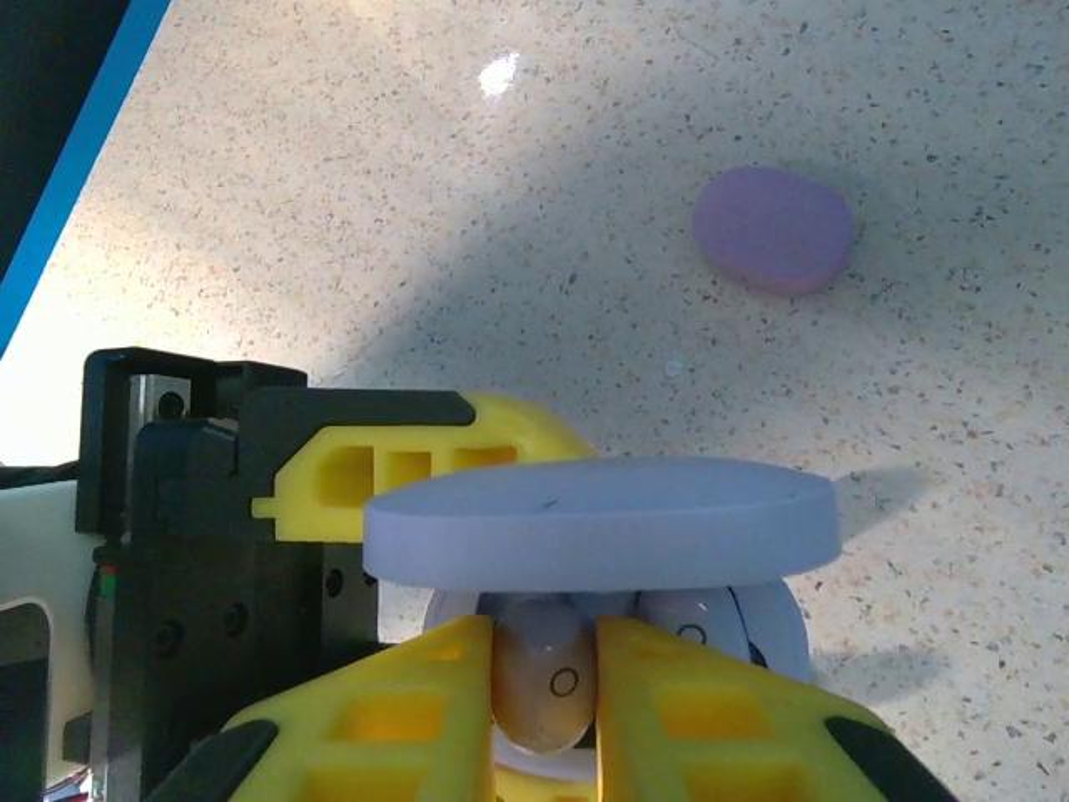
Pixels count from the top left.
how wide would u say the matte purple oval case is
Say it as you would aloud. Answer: six centimetres
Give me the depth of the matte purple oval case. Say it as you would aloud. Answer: twenty-four centimetres
